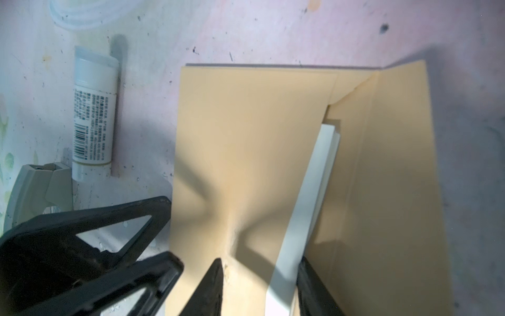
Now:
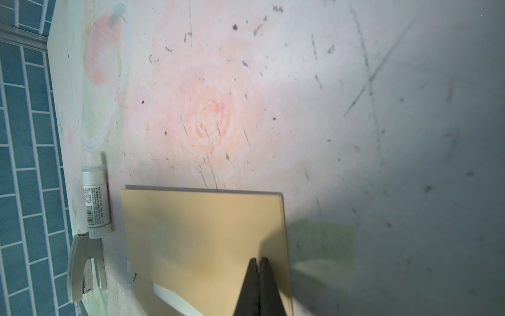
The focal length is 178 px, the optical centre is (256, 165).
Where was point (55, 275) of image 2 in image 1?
out of view
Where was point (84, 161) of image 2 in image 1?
[52, 45]
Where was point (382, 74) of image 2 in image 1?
out of view
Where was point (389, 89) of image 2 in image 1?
out of view
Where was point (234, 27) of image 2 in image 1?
out of view
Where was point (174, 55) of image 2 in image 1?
out of view
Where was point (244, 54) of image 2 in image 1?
out of view
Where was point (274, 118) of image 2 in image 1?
out of view
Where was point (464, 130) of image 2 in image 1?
out of view
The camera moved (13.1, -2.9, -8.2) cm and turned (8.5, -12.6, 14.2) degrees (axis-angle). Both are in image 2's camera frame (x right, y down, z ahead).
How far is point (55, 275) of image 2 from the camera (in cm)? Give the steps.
Same point in image 1: out of view, so can't triangulate
Estimated depth: about 54.6 cm
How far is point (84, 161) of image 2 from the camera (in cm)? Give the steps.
Same point in image 1: (52, 45)
Lens distortion: small, but non-square pixels can throw off triangulation
Estimated depth: about 34.2 cm
